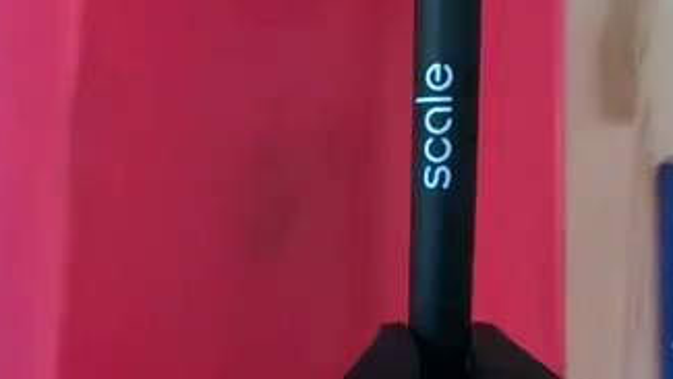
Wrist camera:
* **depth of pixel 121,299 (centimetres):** 19.2
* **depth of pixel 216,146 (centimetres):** 20.2
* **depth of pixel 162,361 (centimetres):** 19.0
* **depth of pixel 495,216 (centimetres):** 20.3
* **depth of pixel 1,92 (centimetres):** 20.1
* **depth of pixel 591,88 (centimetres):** 21.4
